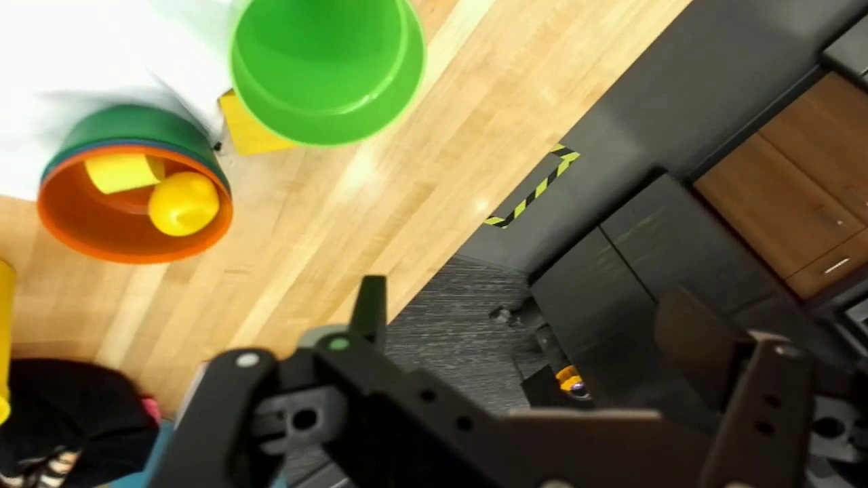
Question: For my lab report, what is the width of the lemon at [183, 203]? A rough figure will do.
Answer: I'd put it at 5 cm.

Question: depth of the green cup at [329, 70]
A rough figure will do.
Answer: About 28 cm from the camera.

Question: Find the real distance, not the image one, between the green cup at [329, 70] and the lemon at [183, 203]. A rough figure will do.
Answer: They're about 17 cm apart.

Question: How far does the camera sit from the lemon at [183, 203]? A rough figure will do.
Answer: Around 37 cm.

